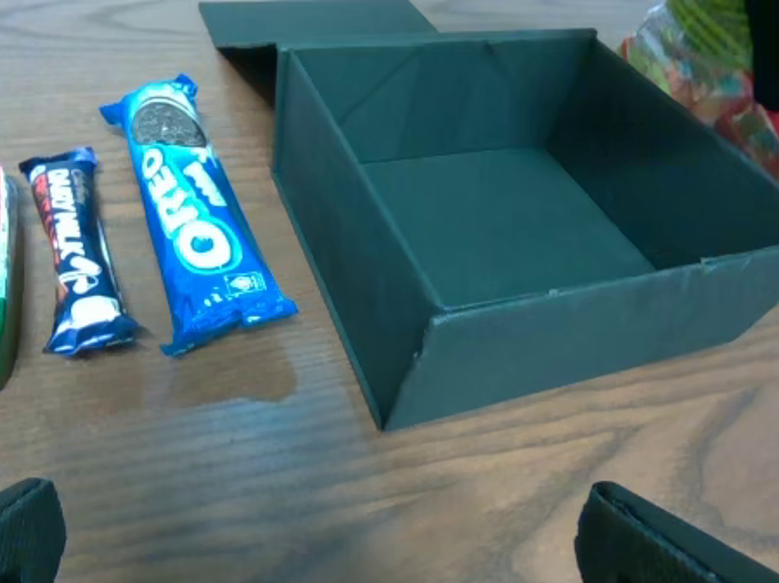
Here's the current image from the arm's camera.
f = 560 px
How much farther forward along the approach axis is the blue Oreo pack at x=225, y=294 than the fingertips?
15 centimetres

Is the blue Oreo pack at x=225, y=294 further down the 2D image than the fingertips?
no

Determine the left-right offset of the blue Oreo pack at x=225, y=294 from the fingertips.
left: 4 centimetres

